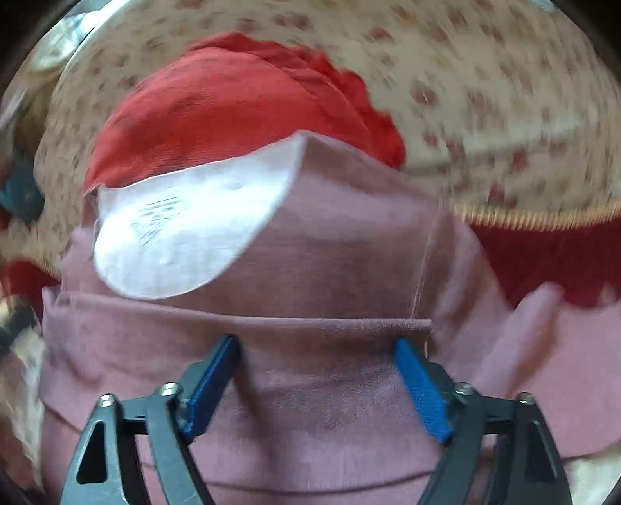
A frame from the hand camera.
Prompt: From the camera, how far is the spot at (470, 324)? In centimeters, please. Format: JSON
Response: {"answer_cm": 11.2}

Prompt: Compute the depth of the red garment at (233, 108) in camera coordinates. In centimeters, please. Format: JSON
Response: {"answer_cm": 13.0}

